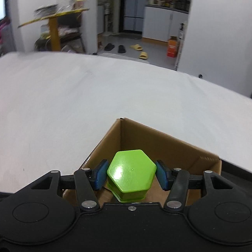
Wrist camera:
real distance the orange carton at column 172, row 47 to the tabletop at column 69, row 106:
201.2 cm
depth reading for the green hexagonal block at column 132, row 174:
11.8 cm
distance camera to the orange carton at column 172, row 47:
183.5 cm
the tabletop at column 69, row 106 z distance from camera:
37.2 cm
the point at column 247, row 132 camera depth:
33.0 cm
